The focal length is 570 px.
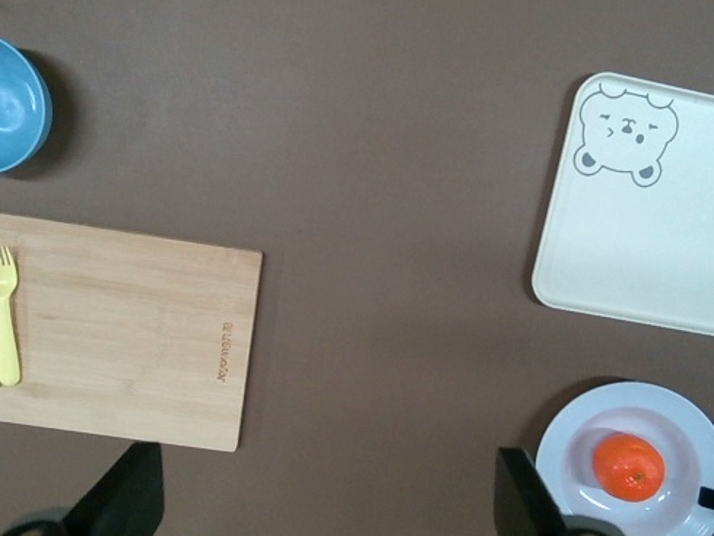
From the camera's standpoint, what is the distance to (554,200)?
634mm

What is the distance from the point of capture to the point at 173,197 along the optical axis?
622mm

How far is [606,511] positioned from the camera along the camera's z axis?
70.1 centimetres

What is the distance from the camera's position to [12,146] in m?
0.592

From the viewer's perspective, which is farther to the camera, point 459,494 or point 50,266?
point 459,494

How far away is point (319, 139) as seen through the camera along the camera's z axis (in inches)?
24.27

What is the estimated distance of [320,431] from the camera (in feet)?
2.221

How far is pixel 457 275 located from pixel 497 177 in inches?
4.67

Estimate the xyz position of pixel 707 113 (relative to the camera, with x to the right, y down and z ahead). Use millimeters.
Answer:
(393, -174, 622)

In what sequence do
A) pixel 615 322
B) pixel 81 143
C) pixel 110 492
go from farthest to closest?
1. pixel 615 322
2. pixel 81 143
3. pixel 110 492

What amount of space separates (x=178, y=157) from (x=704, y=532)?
78.3 cm

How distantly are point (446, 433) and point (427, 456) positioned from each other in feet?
0.123

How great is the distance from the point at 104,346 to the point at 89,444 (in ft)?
0.416

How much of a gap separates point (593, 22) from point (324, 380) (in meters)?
0.498

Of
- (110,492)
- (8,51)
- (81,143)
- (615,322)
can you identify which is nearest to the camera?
(110,492)

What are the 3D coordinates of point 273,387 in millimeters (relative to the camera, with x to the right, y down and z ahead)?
(-97, 140, 665)

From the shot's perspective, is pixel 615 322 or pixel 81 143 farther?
pixel 615 322

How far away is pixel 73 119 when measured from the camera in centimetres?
60.4

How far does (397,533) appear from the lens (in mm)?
706

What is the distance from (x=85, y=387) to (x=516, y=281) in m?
0.508

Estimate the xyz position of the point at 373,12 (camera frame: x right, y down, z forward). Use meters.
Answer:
(0.017, -0.270, 0.595)

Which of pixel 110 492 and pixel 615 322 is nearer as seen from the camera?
pixel 110 492

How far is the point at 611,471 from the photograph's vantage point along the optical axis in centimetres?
65.6
